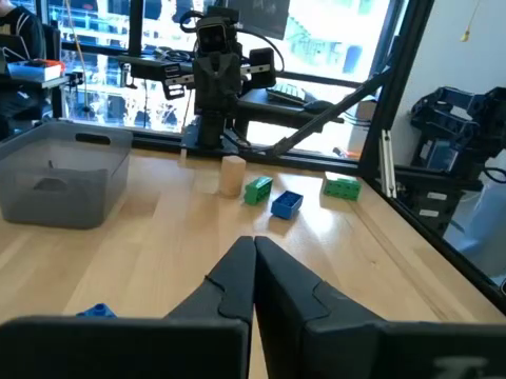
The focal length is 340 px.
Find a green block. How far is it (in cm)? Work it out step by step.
Pixel: (257, 190)
Edge pixels: (244, 198), (271, 183)
Apparent size = sqrt((271 - 244)^2 + (198 - 183)^2) = 31 px
True size: about 5.6 cm
Distance from the camera = focal length * true size / apparent size = 340 * 5.6 / 31 = 61.4 cm
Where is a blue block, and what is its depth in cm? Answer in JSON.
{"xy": [286, 205], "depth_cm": 56.8}
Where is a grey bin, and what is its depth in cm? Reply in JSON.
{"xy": [35, 173], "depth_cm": 40.8}
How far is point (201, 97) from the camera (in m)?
0.618
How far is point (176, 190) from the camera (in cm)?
60.3
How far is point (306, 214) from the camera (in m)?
0.584
